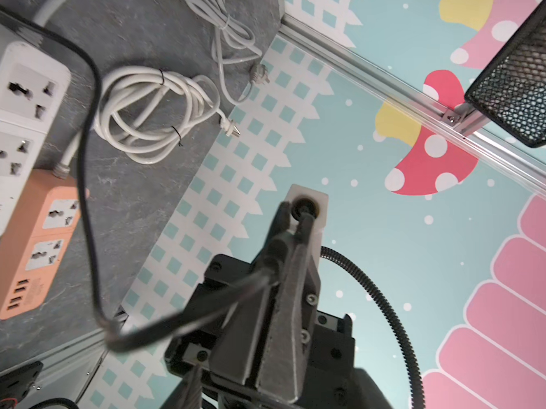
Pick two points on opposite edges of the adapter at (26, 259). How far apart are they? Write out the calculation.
Physical size ≈ 15.9 cm
Edge pixels: (1, 318), (62, 179)
Size in the image = √((62 - 1)² + (318 - 179)²) = 152 px
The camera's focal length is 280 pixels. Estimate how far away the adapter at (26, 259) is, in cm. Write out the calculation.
Depth = focal length · physical size / size in the image = 280 · 15.9 / 152 = 29.3 cm
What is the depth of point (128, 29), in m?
0.283
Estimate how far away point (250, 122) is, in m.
0.647
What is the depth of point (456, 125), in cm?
55.8
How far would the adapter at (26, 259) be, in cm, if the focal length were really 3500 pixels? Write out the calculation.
Depth = focal length · physical size / size in the image = 3500 · 15.9 / 152 = 366.1 cm
